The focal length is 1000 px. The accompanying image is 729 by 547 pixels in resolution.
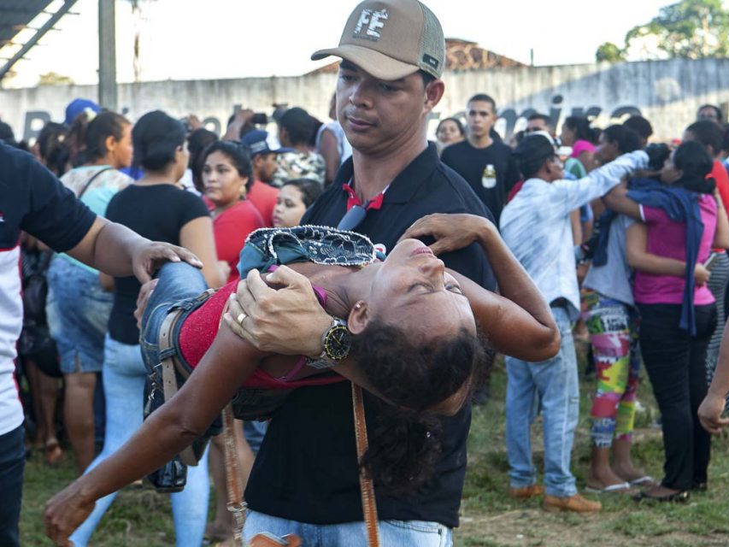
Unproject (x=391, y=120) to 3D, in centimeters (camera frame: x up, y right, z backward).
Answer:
(40, 7, -260)

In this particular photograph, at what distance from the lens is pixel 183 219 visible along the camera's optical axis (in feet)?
15.6

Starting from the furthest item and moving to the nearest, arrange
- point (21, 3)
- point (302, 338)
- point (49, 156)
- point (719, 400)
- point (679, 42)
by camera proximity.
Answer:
point (679, 42)
point (21, 3)
point (49, 156)
point (719, 400)
point (302, 338)

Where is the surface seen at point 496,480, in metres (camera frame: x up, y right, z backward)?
(-1.38, 0.88, -6.68)

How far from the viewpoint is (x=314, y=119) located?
9.11 m

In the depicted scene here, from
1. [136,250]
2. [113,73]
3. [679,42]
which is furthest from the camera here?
[679,42]

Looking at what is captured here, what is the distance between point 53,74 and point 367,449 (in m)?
56.2

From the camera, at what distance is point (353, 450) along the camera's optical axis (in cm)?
242

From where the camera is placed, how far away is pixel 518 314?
7.73 ft

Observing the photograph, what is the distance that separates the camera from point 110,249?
3.24 m

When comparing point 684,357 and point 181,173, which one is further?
point 684,357

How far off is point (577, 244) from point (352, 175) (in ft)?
15.7

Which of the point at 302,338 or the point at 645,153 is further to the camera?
the point at 645,153

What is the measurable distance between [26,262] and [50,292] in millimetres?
1024

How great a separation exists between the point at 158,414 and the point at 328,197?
93cm

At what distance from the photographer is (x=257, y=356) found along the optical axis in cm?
209

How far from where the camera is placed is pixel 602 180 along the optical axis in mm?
6029

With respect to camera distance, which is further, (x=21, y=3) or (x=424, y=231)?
(x=21, y=3)

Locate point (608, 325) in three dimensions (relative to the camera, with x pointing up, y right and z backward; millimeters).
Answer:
(-324, 1528, -6291)

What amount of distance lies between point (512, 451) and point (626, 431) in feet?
3.02

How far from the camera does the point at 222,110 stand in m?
18.4

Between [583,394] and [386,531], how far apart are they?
673 cm

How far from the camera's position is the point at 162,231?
15.5 feet
